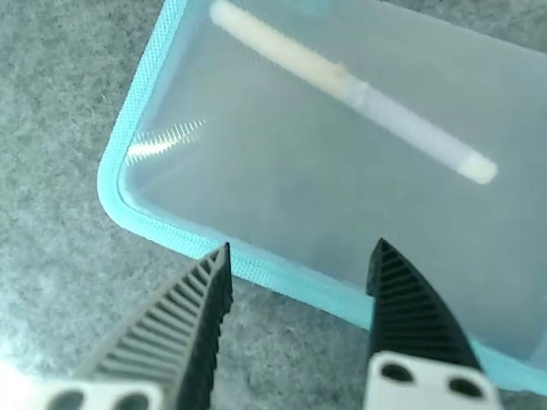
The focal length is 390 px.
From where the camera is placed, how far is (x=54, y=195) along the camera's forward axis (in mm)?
174

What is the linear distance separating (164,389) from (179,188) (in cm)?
10.8

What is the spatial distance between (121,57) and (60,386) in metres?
0.150

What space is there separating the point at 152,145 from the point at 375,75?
4.11 inches

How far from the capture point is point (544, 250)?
16.4 cm

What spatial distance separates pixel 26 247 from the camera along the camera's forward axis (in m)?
0.173

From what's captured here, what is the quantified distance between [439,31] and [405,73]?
0.025 m

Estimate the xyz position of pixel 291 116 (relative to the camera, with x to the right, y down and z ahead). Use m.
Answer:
(0.009, -0.040, 0.172)

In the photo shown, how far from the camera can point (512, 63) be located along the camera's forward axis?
170 millimetres

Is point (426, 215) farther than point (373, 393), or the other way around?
point (426, 215)

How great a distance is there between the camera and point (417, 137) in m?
0.169

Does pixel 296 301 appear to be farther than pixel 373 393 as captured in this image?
Yes

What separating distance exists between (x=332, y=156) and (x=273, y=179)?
28 mm

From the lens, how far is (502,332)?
0.530 feet

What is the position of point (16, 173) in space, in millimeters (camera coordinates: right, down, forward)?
(-116, -15, 176)

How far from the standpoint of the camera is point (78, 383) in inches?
2.86

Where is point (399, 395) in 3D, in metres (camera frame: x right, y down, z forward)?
(0.023, 0.034, 0.069)

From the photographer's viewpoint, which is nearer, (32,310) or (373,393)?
(373,393)

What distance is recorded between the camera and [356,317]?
161 millimetres

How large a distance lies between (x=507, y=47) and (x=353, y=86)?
0.070 metres

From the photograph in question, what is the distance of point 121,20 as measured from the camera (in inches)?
7.08
